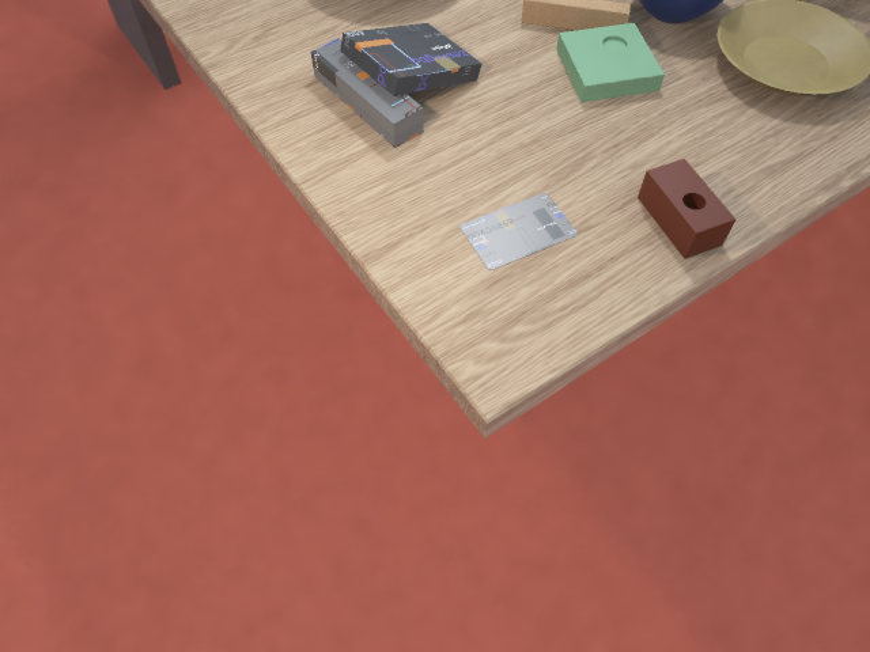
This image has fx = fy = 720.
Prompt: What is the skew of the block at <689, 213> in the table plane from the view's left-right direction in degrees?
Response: 67 deg

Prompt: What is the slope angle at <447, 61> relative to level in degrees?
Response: 19 deg

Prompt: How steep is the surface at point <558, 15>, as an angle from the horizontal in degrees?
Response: 90 deg

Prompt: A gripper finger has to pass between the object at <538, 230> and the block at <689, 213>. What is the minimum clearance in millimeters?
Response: 67 mm

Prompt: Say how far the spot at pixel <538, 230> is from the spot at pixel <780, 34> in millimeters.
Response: 373 mm

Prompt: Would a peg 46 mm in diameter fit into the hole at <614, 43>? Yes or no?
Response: No

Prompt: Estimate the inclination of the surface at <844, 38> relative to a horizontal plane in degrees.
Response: 38 deg

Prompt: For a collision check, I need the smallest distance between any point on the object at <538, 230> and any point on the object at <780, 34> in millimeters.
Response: 235 mm

